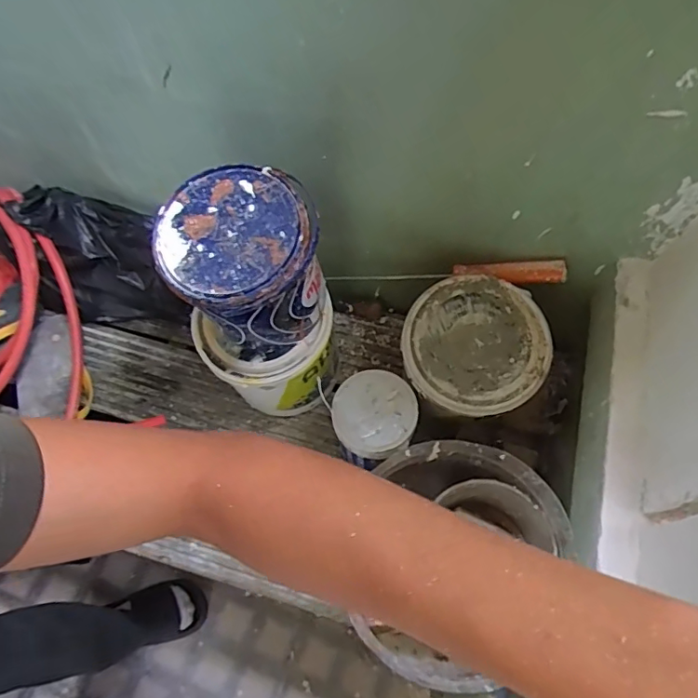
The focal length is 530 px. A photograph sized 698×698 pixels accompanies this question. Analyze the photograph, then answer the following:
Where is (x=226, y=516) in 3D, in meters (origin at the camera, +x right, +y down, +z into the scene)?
(-0.062, 0.085, 0.268)

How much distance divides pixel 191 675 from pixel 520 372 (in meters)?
0.98

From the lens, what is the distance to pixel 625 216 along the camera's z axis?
0.58 m

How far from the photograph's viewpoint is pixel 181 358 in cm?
86.9

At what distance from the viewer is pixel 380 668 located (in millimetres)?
1140

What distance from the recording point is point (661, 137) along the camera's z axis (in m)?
0.48

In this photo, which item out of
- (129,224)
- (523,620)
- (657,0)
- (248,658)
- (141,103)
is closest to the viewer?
(523,620)

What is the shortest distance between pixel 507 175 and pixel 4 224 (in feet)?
2.27

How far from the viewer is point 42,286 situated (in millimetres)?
852

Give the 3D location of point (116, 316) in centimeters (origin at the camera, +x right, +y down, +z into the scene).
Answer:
(-38.0, -5.3, 86.3)

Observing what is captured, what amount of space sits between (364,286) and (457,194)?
0.26 metres

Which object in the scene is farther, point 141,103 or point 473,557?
point 141,103

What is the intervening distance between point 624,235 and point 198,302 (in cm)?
48.0

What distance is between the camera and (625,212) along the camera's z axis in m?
0.58

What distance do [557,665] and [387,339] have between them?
71.2cm

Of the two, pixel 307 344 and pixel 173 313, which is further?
pixel 173 313

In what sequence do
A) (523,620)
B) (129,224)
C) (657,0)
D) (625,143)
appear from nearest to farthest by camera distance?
(523,620) → (657,0) → (625,143) → (129,224)

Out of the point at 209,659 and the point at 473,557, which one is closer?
the point at 473,557

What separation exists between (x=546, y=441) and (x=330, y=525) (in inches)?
24.85

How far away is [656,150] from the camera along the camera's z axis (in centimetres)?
49.7

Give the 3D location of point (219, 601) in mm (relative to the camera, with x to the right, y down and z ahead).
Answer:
(-289, 563, 1175)

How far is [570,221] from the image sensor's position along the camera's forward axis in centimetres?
61.3

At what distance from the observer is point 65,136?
2.389ft
